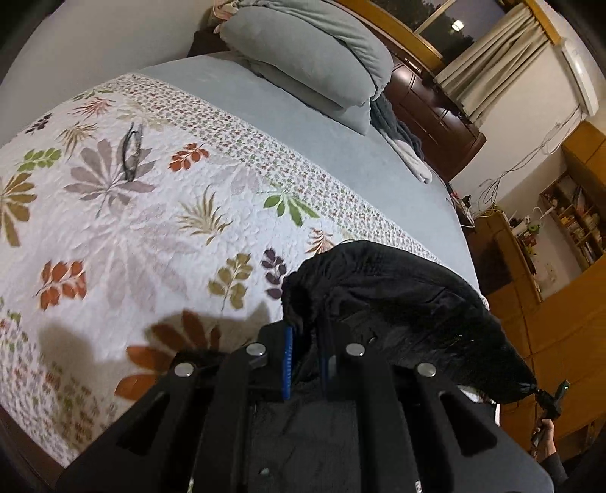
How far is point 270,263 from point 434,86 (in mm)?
1872

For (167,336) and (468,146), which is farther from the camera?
(468,146)

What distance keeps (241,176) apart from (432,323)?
1.339ft

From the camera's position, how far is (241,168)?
0.444 meters

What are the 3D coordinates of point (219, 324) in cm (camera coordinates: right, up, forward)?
(-10.7, -9.4, 26.7)

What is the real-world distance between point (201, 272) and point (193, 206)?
4.46 inches

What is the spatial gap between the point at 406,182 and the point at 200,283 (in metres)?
1.022

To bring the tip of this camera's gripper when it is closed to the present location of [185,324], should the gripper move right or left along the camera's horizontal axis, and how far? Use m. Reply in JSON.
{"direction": "left", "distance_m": 0.141}

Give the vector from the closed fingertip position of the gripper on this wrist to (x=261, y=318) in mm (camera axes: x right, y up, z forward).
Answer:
(-60, -61, 177)

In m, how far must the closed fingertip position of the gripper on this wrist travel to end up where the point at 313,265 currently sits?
0.033

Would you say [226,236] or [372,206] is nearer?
[226,236]

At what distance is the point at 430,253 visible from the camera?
0.747 m

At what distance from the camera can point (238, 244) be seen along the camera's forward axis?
35.2cm

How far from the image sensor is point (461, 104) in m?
1.170

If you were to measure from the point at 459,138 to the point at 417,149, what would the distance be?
0.699m

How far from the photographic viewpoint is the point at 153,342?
20.3cm

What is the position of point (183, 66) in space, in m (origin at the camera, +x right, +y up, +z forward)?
(-0.424, 0.640, 0.542)

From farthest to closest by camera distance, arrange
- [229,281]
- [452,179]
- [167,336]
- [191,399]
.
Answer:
[452,179] → [229,281] → [167,336] → [191,399]

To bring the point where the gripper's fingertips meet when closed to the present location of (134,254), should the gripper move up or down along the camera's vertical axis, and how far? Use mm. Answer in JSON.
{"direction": "up", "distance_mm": 28}

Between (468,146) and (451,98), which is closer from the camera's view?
(451,98)

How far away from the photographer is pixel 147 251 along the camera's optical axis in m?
0.251

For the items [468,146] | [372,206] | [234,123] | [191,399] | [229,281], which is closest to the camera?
[191,399]

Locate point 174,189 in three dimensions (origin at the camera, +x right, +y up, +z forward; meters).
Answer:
(-0.209, 0.095, 0.324)

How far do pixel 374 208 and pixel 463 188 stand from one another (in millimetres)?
1801

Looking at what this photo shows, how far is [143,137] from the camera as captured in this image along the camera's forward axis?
0.323 m

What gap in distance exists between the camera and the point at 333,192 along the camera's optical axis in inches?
23.81

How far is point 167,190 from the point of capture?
1.036 feet
